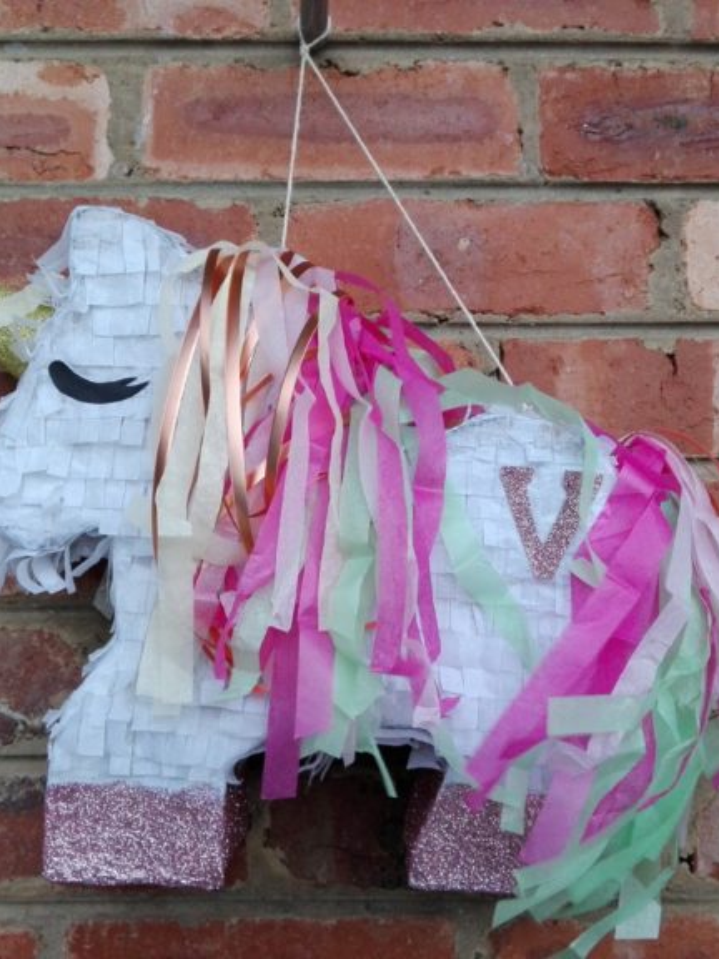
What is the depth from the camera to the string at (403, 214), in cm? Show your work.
Edges: (328, 22), (512, 385)
Actual size across the view ≈ 22.1 cm
Size in the image = √((512 − 328)² + (385 − 22)²) = 407 px
Focal length ≈ 1000 px
Distance = focal length × actual size ÷ size in the image = 1000 × 22.1 ÷ 407 = 54.3 cm
